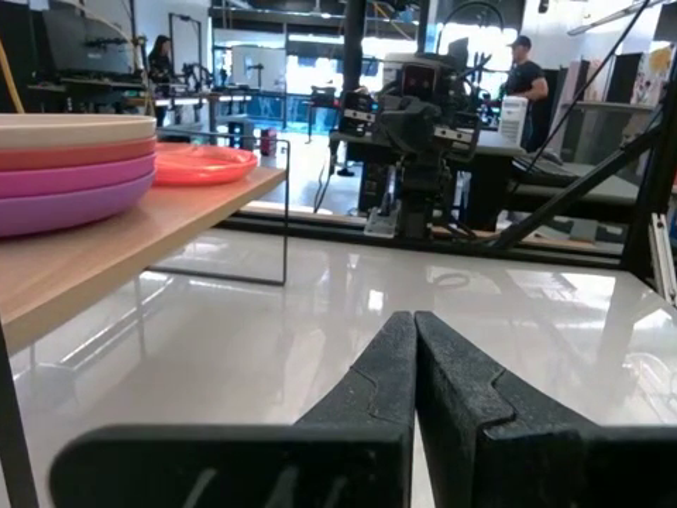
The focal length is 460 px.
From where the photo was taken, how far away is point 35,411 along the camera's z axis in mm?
349

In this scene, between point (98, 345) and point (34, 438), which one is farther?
point (98, 345)

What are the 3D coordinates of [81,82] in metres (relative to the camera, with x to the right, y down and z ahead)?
(-1.883, -1.258, 3.479)

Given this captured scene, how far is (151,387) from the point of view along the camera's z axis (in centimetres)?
38.3

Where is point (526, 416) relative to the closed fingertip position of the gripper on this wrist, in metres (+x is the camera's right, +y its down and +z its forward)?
(0.007, 0.001, -0.051)

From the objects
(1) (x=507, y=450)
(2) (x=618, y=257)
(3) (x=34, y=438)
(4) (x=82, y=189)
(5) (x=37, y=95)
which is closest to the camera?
(1) (x=507, y=450)

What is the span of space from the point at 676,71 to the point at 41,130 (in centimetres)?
76.2

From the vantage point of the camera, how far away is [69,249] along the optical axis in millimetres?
256

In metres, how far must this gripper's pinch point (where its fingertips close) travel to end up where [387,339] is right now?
0.023

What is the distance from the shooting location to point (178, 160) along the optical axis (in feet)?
1.559

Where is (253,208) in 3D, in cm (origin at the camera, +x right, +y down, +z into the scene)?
(-15.4, -8.4, 85.1)

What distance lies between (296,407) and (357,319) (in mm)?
165

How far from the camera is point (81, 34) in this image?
3559 millimetres

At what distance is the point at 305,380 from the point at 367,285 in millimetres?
225

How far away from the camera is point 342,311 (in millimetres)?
531

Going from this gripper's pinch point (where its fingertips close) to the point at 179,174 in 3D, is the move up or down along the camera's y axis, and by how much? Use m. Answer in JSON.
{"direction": "up", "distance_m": 0.090}

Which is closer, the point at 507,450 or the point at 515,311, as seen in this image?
the point at 507,450

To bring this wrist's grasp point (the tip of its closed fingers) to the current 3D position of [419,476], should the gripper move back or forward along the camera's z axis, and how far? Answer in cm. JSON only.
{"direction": "forward", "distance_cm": 18.4}

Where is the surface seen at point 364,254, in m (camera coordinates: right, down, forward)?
(0.042, 0.001, 0.718)

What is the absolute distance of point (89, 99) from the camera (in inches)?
138.78

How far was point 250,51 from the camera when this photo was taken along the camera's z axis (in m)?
4.199

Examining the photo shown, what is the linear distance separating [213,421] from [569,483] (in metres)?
0.346

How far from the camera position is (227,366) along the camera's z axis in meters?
0.416

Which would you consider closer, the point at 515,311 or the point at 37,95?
the point at 515,311

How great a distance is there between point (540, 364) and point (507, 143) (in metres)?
0.826

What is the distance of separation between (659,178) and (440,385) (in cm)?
76.1

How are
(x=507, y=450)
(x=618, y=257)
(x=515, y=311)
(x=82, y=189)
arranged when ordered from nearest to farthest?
(x=507, y=450), (x=82, y=189), (x=515, y=311), (x=618, y=257)
